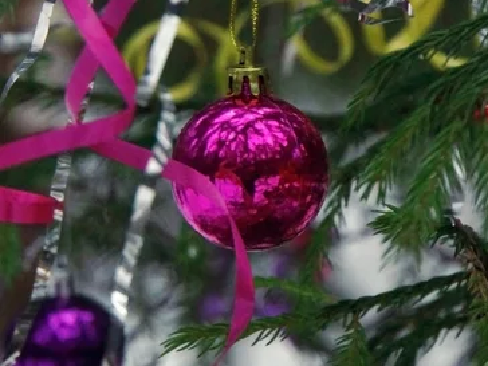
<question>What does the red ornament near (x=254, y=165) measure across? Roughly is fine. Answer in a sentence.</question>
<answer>The estimated width of the red ornament near (x=254, y=165) is 6 centimetres.</answer>
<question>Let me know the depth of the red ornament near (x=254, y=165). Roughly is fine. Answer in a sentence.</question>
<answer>The red ornament near (x=254, y=165) is at a depth of 56 centimetres.</answer>
